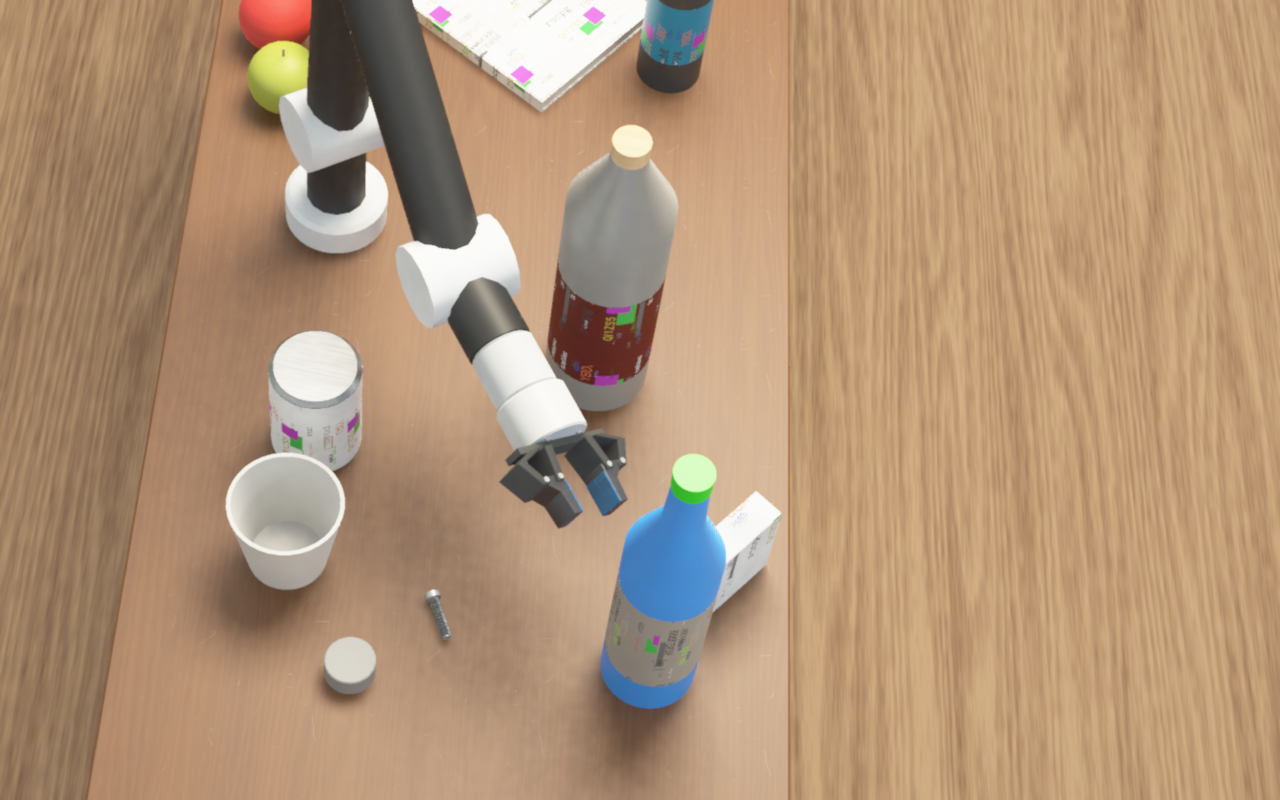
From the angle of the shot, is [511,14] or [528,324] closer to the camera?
[528,324]

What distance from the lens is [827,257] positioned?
10.449 feet

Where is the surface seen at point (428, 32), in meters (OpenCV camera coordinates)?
(-0.197, -0.343, 2.220)

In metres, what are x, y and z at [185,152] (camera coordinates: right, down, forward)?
(-0.605, -0.329, 3.166)

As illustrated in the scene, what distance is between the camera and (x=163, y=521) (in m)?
1.92

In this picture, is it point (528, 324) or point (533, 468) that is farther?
point (528, 324)

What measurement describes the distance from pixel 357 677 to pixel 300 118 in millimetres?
460

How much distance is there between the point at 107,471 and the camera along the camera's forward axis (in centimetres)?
289.6

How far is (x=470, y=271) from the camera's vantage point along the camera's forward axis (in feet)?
5.88

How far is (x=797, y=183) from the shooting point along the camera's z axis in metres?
3.25

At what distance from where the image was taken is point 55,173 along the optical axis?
3.13 m

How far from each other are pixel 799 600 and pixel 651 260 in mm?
1128

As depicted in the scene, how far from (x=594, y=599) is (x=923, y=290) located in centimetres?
135.4

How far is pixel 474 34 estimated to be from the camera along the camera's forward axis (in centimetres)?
220.4

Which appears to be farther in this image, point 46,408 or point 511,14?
point 46,408

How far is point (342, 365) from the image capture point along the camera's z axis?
188.4 centimetres

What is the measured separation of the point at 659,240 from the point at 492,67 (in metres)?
0.43
